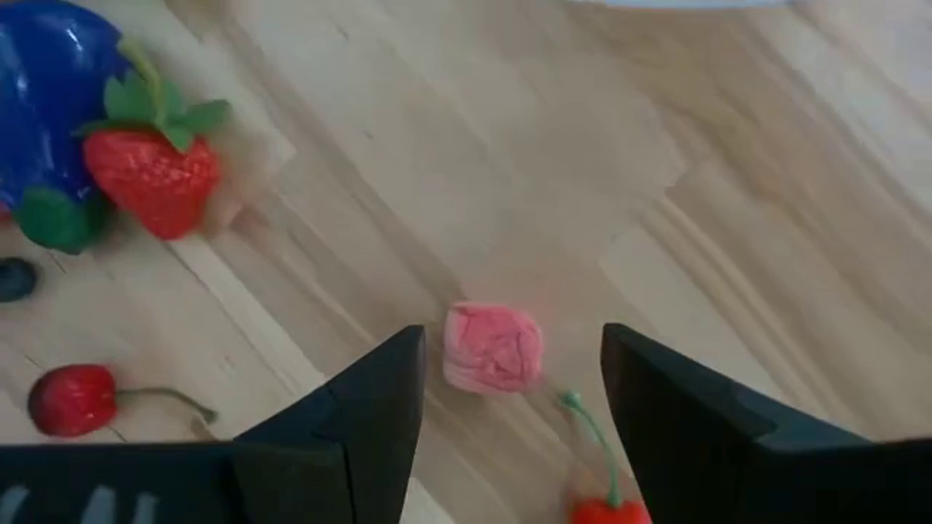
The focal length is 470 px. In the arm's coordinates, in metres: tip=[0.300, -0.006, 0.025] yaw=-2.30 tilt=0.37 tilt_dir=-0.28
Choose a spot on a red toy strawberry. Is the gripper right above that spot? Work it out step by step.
Red toy strawberry: pixel (150, 157)
Where the gripper would land: (524, 333)
Gap right in the image ≈ -0.104 m
Gap up in the image ≈ 0.048 m
Image right, in the arm's axes = (cos(yaw), sin(yaw)) = (cos(-2.30), sin(-2.30)) = (-0.666, -0.746)
Image up, in the arm's axes = (-sin(yaw), cos(yaw)) = (0.746, -0.666)
Move = gap right × image right + gap up × image up = -0.104 × (-0.666, -0.746) + 0.048 × (0.746, -0.666) = (0.105, 0.046) m
Goal = tip + move = (0.300, -0.006) + (0.105, 0.046) = (0.405, 0.040) m
Length of the move = √(0.105² + 0.046²) = 0.115 m
Lined up (within 0.02 m)? 0.115 ≥ 0.02, so no
